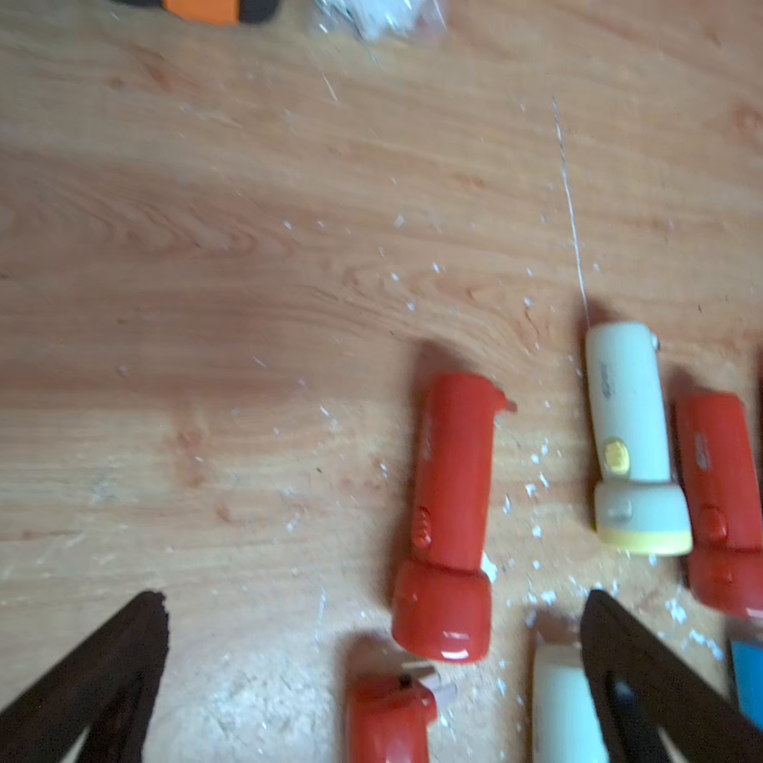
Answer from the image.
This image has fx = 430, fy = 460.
If I'm looking through this camera, how far away is the red flashlight near 738,584?
(1) 0.14m (2) 0.25m
-> 2
what sideways move puts the gripper in line with the red flashlight near 738,584?
(1) right by 0.22m (2) left by 0.22m
-> 1
